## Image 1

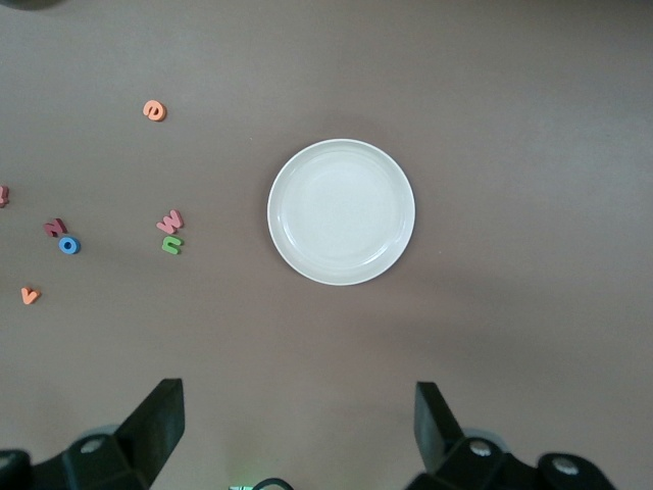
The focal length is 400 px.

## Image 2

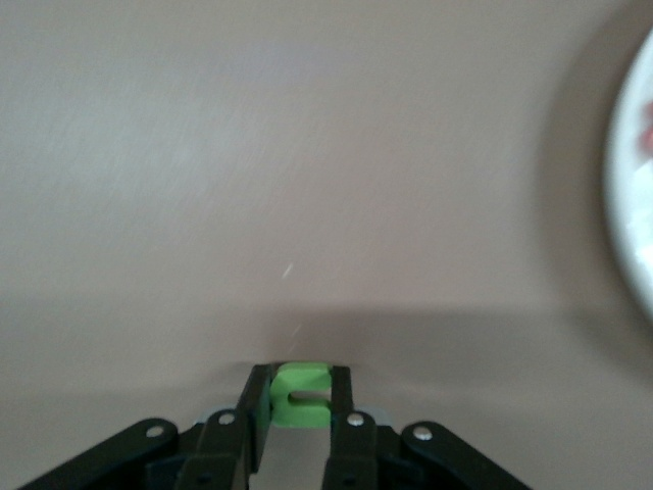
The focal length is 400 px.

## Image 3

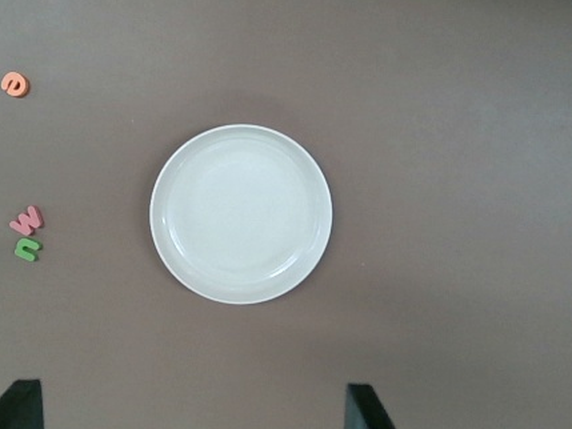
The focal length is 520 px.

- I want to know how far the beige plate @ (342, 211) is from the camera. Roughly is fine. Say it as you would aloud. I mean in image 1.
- Fifty-five centimetres
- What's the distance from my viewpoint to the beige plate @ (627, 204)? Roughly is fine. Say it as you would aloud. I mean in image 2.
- Fifteen centimetres
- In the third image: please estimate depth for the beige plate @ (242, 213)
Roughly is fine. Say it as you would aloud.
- Fifty-eight centimetres
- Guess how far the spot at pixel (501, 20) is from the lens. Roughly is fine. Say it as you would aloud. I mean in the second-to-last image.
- Seventeen centimetres
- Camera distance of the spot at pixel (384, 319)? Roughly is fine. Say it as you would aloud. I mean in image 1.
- Fifty-nine centimetres
